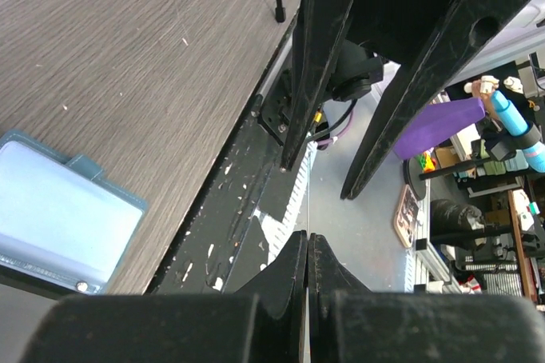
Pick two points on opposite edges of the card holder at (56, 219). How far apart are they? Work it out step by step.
Physical size ~ 8.0 cm
Edge pixels: (28, 273), (71, 158)
Size in pixels = sqrt((71 - 28)**2 + (273 - 158)**2) = 123 px
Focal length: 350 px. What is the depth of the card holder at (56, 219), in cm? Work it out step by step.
Distance = focal length * physical size / size in pixels = 350 * 8.0 / 123 = 22.8 cm
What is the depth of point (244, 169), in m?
0.41
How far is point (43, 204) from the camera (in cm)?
22.3
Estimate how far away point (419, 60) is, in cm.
12.4
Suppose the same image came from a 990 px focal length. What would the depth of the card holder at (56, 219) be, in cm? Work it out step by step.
Distance = focal length * physical size / size in pixels = 990 * 8.0 / 123 = 64.4 cm
